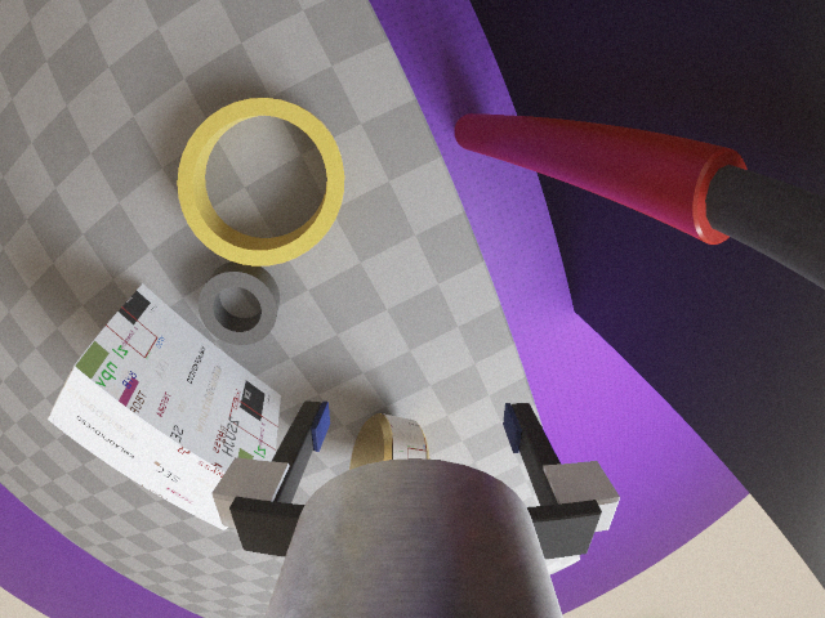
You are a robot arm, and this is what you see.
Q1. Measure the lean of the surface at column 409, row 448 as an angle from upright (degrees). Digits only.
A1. 20

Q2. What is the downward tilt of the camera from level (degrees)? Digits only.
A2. 60

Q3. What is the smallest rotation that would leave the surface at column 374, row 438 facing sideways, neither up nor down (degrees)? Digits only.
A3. 0

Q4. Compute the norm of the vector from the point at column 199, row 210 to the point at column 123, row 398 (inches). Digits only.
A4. 4.3

